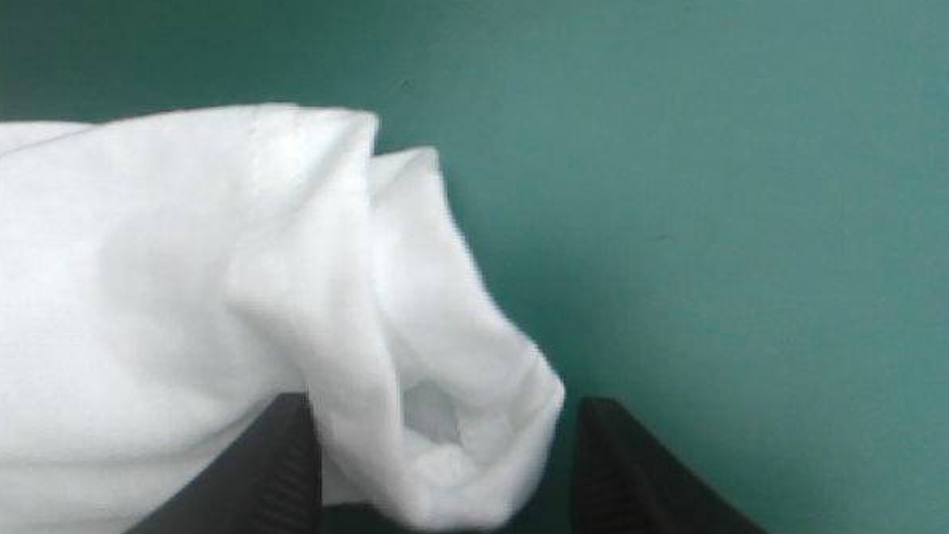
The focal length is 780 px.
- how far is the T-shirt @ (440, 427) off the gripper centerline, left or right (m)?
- The arm's lateral step to align the jaws with the T-shirt @ (440, 427) is 0.001 m left.
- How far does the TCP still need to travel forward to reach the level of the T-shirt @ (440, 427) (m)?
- Projected onto the approach axis, the distance from the fingertips to the T-shirt @ (440, 427) comes to 0.008 m.
